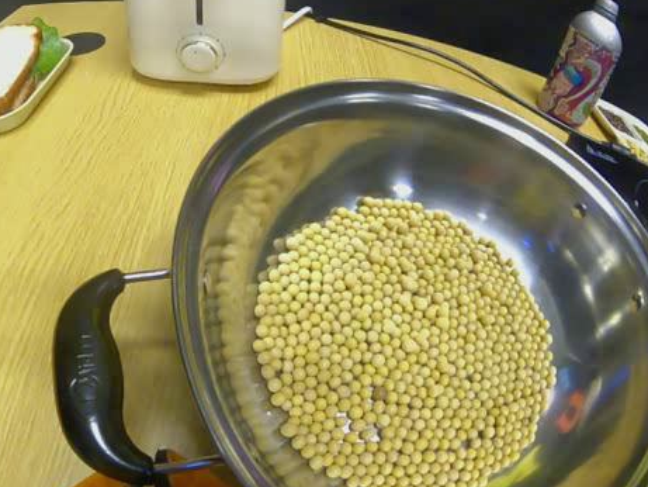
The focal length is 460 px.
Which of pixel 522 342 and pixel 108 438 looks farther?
pixel 522 342

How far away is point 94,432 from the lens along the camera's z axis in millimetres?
104

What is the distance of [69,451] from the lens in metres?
0.146

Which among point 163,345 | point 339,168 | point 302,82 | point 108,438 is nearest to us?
point 108,438

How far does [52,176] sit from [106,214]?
5.4cm

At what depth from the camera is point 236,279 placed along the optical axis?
0.211 metres

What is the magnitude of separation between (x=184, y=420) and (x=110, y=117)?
0.242m

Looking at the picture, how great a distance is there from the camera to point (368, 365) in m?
0.217

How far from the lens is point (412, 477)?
0.604 ft

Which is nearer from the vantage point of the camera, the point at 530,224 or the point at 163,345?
the point at 163,345

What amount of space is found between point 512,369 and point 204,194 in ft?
0.655

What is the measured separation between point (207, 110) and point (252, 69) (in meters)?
0.053

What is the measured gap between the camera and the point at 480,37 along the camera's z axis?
0.613 meters

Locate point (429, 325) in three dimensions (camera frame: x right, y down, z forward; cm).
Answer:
(6.0, 4.9, 24.0)

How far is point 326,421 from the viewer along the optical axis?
0.193 meters

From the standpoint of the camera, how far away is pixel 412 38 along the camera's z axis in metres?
0.508

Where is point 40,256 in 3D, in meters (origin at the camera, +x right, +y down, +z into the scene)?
(-0.147, 0.007, 0.201)

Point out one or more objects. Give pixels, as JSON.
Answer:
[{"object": "printed bottle", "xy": [581, 61]}]
